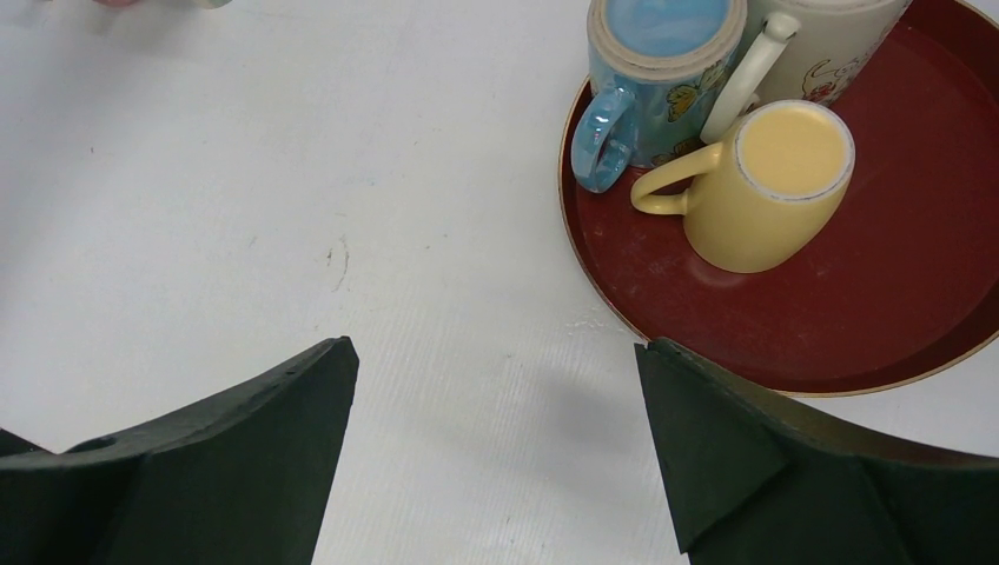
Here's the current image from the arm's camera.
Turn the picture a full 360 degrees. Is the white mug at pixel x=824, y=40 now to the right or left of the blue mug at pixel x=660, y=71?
Right.

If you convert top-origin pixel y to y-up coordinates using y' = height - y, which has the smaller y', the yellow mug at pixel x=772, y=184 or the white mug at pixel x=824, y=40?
The yellow mug.

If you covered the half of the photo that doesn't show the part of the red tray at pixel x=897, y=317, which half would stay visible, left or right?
Right.

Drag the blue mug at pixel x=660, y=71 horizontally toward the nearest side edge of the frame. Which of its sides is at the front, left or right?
Right.

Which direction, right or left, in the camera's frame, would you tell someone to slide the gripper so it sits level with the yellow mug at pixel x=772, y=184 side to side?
Right.

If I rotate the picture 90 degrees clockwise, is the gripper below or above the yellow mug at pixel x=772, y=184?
Above.

